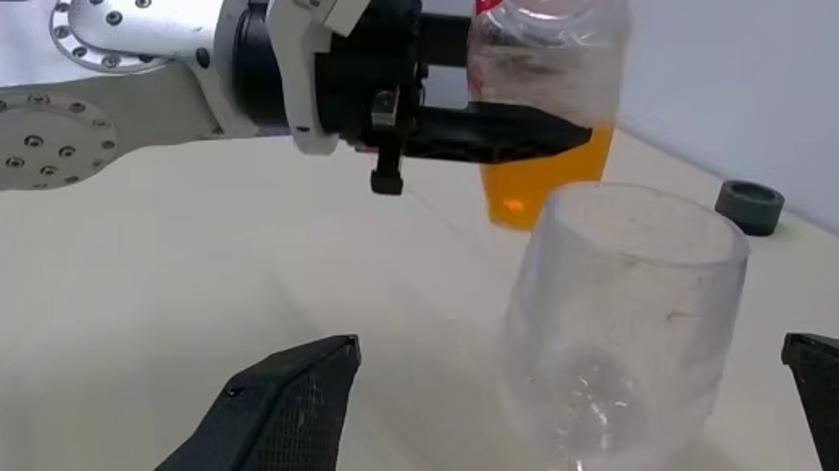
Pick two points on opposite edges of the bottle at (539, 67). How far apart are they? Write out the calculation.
Physical size ≈ 6.1 cm
Endpoints: (468, 67), (621, 67)
Size in the image = 621 - 468 = 153 px
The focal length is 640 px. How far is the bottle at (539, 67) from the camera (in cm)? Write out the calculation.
Distance = focal length · physical size / size in the image = 640 · 6.1 / 153 = 25.5 cm
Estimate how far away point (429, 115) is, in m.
0.26
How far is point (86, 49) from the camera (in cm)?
24.2
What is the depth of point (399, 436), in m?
0.33
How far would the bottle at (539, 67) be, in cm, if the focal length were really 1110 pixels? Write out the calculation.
Distance = focal length · physical size / size in the image = 1110 · 6.1 / 153 = 44.3 cm
